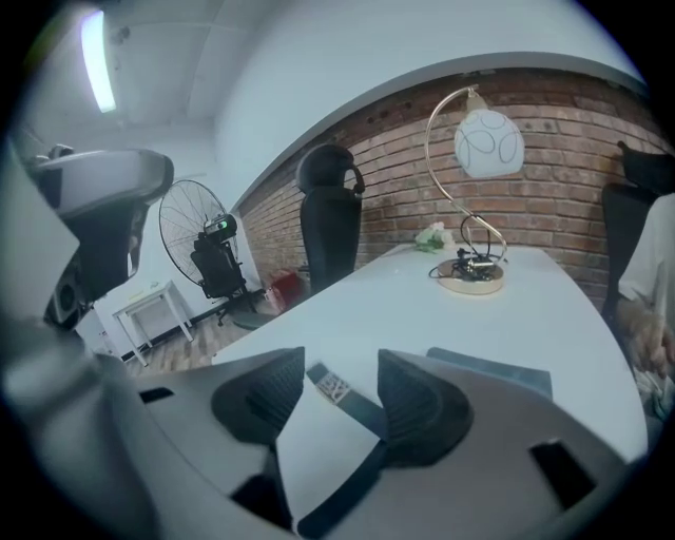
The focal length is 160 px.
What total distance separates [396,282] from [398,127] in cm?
68.2

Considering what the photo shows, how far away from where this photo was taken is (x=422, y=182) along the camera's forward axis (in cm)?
57.3

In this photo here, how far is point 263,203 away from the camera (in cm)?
152.3

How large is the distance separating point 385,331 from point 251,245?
250.2 cm

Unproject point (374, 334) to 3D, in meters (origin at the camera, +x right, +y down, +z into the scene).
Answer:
(0.055, 0.097, 0.231)

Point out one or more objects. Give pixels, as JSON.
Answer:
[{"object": "notebook", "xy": [496, 371]}, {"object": "small label", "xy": [335, 388]}]

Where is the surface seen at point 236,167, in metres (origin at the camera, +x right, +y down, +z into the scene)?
(-1.146, -1.171, 1.418)

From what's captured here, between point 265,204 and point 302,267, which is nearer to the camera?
point 302,267

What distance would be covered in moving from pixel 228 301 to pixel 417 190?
292.5 centimetres

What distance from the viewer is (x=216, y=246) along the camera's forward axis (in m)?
0.91

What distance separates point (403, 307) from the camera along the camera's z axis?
0.913 feet

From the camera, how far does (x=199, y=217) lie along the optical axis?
189.8 centimetres

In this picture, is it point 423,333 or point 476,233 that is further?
point 476,233

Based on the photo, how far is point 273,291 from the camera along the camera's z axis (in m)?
1.58

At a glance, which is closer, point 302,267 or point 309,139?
point 309,139

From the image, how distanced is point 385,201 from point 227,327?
227.9 centimetres

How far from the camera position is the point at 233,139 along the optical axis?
1.28 m

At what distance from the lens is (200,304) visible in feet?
6.93
